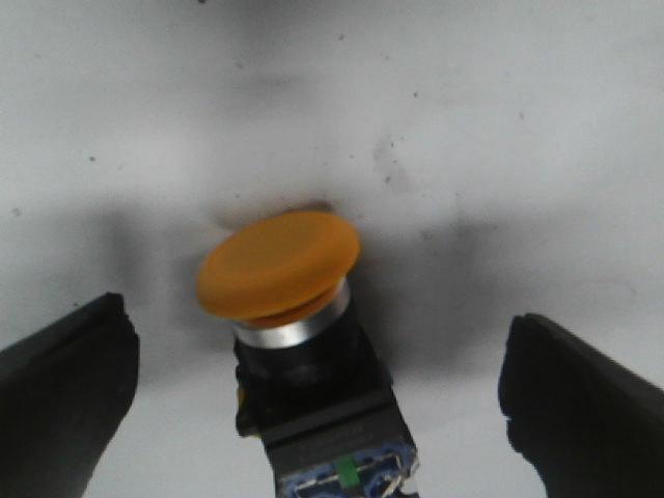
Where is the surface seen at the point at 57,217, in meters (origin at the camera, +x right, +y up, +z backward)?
(-0.067, 0.002, -0.124)

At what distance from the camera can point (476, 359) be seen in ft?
0.511

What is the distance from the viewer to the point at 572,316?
155 millimetres

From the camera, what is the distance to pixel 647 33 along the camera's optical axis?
13.1cm

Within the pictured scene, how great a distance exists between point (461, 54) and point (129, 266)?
99 mm

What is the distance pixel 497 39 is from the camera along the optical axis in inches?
4.98

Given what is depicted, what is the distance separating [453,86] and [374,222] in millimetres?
40

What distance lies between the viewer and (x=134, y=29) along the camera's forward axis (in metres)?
0.115

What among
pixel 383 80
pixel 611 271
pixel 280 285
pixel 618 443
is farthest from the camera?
pixel 611 271

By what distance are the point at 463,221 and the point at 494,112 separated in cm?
3.0

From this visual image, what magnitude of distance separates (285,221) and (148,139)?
0.038m

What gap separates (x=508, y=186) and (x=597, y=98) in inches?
1.24

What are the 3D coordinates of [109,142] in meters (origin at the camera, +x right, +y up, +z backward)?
(-0.053, 0.020, -0.121)

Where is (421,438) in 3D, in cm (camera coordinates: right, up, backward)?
(2.8, -6.7, -16.2)

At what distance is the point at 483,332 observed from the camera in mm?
153

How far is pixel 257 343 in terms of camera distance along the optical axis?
0.370 feet

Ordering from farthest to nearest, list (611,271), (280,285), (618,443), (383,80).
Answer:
(611,271) > (383,80) > (280,285) > (618,443)

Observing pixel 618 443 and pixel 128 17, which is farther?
pixel 128 17

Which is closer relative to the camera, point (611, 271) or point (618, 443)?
point (618, 443)

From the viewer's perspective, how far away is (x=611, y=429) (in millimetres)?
71

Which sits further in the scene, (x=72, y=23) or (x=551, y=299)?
(x=551, y=299)

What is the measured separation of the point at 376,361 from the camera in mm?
127
